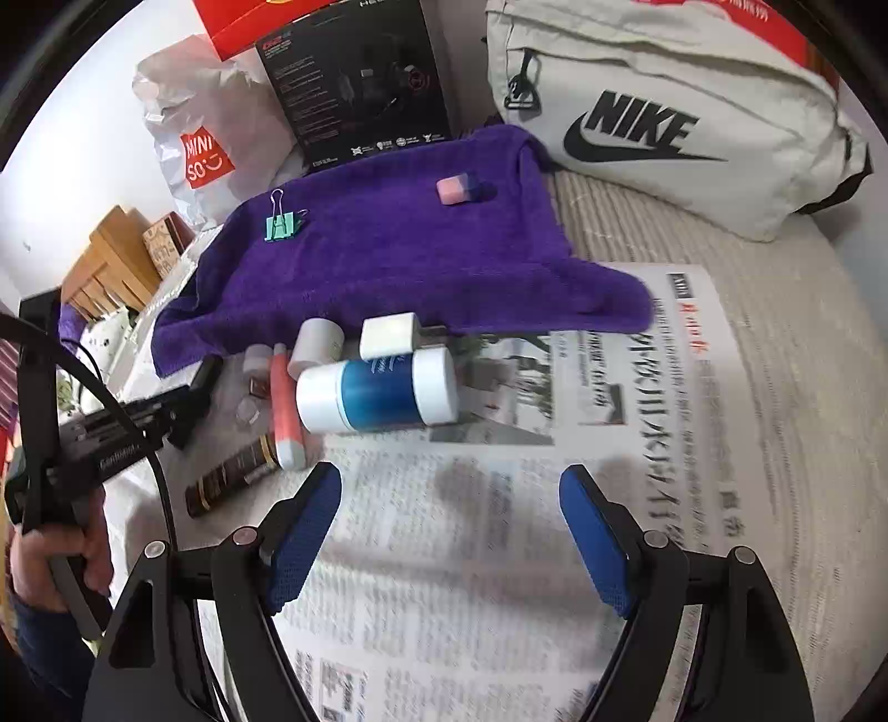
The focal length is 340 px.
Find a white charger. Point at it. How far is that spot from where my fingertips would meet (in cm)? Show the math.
Where the fingertips would meet: at (454, 472), depth: about 12.9 cm
White charger: at (387, 334), depth: about 17.5 cm
Ahead = object depth - fingertip depth = 17.5 - 12.9 = 4.6 cm
Right of the fingertips: about -3.5 cm
Down from the fingertips: about -5.9 cm
Straight-line distance = sqrt(ahead^2 + right^2 + down^2) = sqrt(4.6^2 + (-3.5)^2 + (-5.9)^2) = 8.3 cm
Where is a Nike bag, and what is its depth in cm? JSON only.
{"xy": [666, 122], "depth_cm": 16.9}
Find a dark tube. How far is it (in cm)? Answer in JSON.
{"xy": [233, 470], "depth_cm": 16.5}
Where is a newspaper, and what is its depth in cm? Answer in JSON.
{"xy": [499, 555], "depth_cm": 12.9}
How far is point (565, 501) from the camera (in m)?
0.11
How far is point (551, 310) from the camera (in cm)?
17.3
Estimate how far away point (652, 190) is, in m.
0.23
